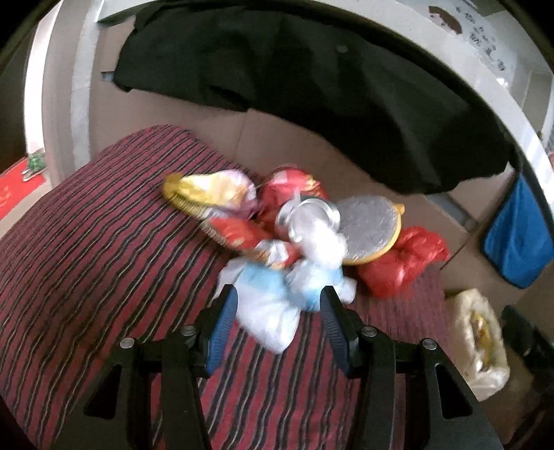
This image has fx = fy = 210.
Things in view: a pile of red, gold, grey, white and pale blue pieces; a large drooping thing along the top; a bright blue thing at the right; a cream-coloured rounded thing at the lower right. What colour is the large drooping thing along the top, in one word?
Black

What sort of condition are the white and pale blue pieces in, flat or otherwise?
Crumpled up

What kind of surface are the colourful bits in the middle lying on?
A dark striped surface

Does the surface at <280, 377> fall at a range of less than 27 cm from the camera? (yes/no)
Yes.

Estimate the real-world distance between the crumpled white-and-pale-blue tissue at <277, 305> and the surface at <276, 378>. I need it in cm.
5.6 cm.

